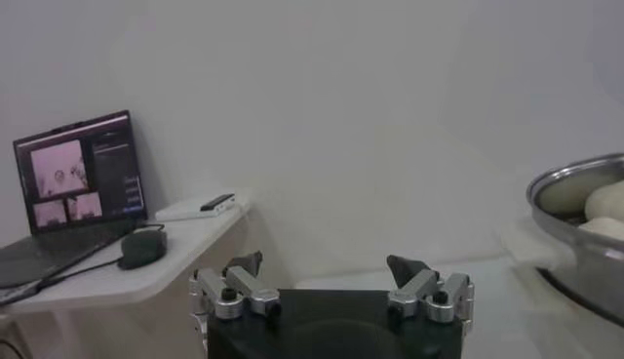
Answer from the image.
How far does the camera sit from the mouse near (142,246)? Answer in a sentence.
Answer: The depth is 19.1 inches.
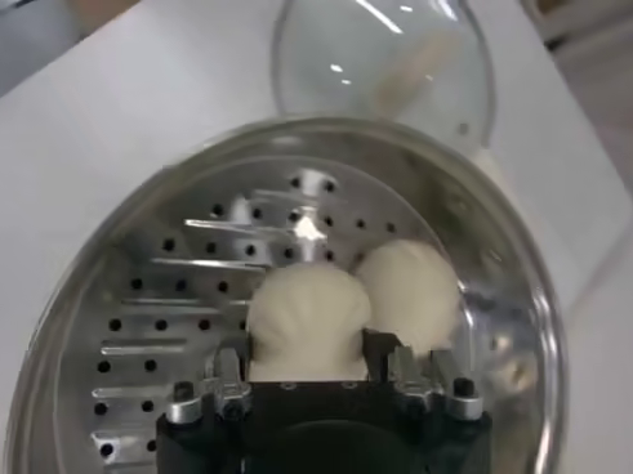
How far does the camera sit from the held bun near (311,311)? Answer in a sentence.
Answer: The depth is 8.9 inches.
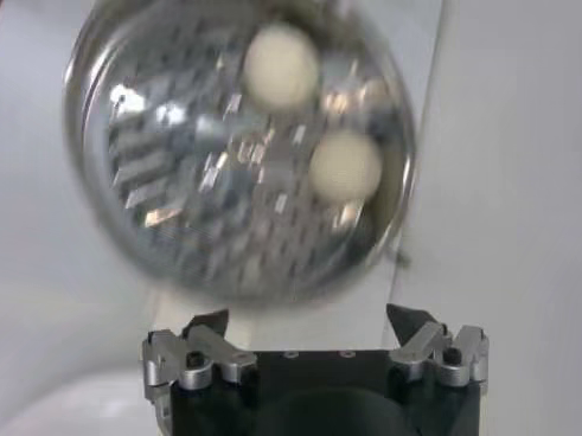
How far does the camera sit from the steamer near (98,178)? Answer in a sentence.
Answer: The depth is 12.6 inches.
